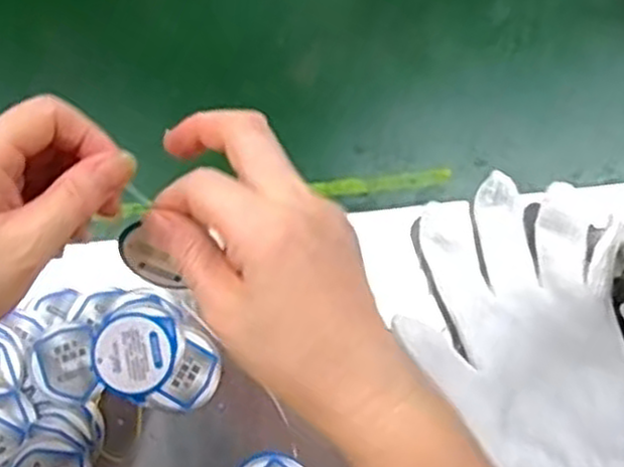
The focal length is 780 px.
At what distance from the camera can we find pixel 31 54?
51.6cm

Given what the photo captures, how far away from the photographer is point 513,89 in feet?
1.863

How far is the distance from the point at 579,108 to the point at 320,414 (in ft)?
1.172

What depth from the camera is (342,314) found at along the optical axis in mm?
296

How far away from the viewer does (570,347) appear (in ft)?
1.548

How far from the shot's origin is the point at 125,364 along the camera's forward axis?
1.447ft

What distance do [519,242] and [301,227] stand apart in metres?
0.234

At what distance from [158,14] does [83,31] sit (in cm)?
5.5

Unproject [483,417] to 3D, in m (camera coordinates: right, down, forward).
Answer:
(0.090, 0.102, 0.452)

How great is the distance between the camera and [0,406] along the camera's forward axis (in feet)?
1.364

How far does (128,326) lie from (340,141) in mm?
196

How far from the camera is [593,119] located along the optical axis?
56.8 centimetres

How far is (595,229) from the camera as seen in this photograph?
50.0 centimetres

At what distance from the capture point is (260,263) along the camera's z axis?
29.2 cm

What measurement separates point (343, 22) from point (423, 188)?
0.135 m

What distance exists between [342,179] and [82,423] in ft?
0.748

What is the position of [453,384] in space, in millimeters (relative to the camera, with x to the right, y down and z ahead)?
(74, 85, 453)

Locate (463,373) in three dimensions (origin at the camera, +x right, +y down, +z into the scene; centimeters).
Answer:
(8.0, 7.9, 45.6)

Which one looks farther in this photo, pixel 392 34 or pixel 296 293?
pixel 392 34
